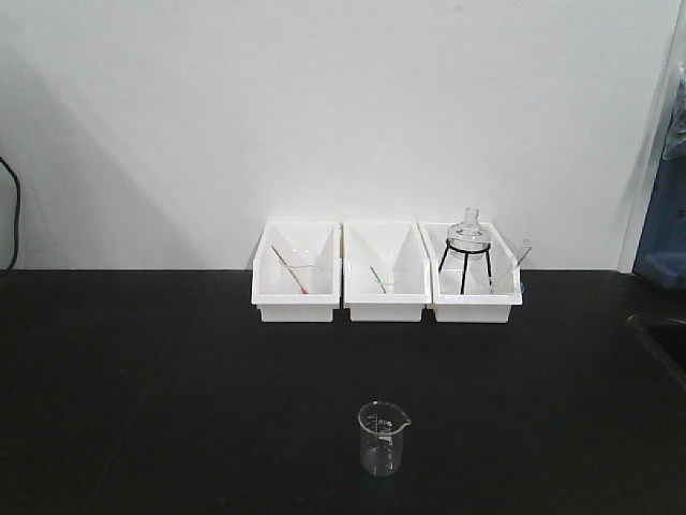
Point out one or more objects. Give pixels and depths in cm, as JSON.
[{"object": "round glass flask", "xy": [470, 240], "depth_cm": 96.7}, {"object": "black cable at left", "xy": [2, 160], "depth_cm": 103.2}, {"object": "blue equipment at right", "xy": [660, 258], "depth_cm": 108.8}, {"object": "small glass beaker in bin", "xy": [301, 259], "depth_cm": 111.5}, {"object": "black wire tripod stand", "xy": [487, 250], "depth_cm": 105.0}]
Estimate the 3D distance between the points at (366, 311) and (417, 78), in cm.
44.6
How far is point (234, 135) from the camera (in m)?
1.033
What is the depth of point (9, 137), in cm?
103.1
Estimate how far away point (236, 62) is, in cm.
98.2
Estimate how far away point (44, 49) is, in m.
0.963
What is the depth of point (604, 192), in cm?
109.1
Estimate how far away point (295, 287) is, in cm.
106.3
